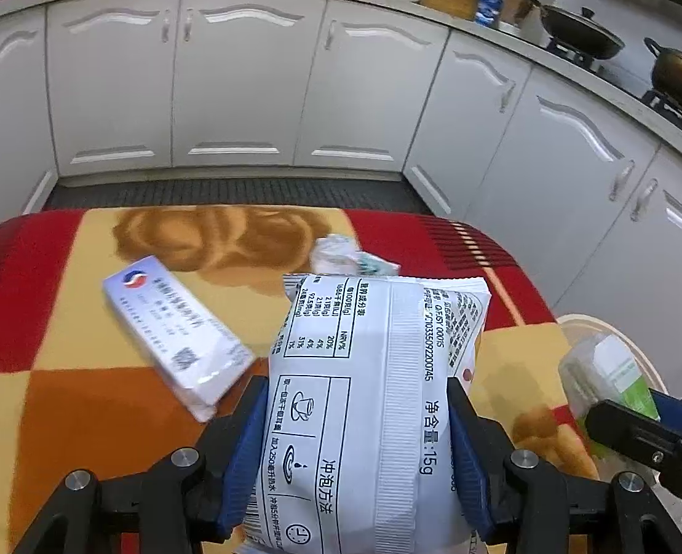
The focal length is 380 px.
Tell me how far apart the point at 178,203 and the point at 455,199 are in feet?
3.08

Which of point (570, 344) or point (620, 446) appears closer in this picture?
point (620, 446)

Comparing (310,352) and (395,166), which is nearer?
(310,352)

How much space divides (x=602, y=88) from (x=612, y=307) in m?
0.50

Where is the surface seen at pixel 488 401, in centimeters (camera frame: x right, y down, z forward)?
(10.5, 8.8, 24.4)

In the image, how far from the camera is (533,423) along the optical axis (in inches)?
9.31

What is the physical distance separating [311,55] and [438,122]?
515 millimetres

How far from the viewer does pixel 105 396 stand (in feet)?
0.62

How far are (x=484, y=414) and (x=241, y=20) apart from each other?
47.49 inches

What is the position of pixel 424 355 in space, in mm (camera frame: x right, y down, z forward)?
(25, 23, 109)

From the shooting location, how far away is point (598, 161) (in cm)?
68.8

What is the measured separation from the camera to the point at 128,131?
3.547 feet

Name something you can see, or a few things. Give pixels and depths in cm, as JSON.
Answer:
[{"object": "wok", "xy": [581, 36], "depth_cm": 83.9}, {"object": "white printed sachet packet", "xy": [372, 460], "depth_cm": 9.0}]

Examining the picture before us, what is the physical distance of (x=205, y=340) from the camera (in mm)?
213

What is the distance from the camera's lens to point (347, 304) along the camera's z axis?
122 mm

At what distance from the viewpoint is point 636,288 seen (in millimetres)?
621

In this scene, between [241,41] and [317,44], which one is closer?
[241,41]

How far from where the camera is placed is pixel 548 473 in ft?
0.21
